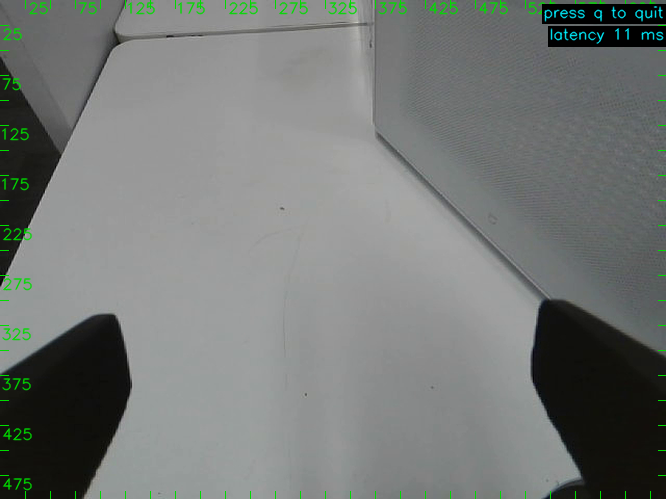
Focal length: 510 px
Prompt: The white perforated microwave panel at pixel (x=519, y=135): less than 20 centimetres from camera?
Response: no

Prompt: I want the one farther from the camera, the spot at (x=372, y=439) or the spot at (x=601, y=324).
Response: I'd go with the spot at (x=372, y=439).

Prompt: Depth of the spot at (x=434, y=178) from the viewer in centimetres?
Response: 49 centimetres.

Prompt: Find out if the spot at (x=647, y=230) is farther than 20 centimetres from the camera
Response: yes

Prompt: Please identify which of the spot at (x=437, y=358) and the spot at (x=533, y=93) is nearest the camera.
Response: It's the spot at (x=533, y=93).

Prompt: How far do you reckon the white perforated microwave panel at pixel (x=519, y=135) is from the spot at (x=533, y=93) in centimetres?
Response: 3 centimetres or so.

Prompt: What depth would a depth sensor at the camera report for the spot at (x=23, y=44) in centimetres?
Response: Looks like 50 centimetres.

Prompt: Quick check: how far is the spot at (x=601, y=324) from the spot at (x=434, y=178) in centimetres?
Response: Estimated: 39 centimetres.

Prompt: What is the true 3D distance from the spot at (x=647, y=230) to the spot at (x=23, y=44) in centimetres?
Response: About 55 centimetres.

